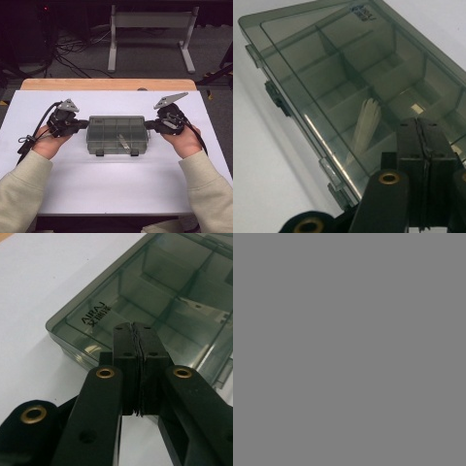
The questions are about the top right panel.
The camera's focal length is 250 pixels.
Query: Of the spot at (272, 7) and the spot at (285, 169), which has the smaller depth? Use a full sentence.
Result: Comparing the spot at (272, 7) and the spot at (285, 169), the smaller distance from the camera belongs to the spot at (285, 169).
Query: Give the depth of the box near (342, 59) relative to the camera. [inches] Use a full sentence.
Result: The estimated depth of the box near (342, 59) from the camera is 9.2 inches.
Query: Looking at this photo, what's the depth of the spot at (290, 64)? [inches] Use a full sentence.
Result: As far as I can tell, the spot at (290, 64) is 9.3 inches from the camera.
